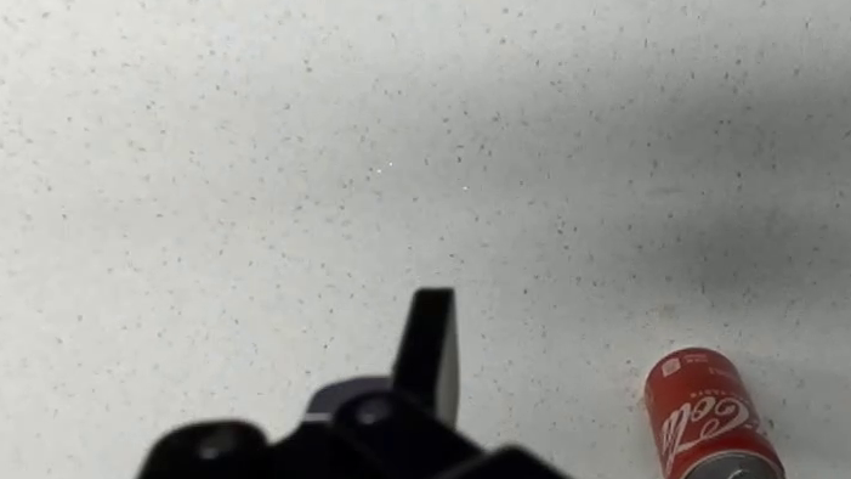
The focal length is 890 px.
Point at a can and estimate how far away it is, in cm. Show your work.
Position in the image: (721, 468)
Edges: (657, 448), (760, 422)
Apparent span = sqrt((760 - 657)^2 + (448 - 422)^2) = 106 px
Actual span: about 5.4 cm
Distance = focal length * actual span / apparent span = 890 * 5.4 / 106 = 45.3 cm
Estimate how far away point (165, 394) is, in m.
0.52
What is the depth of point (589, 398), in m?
0.52
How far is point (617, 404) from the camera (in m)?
0.52
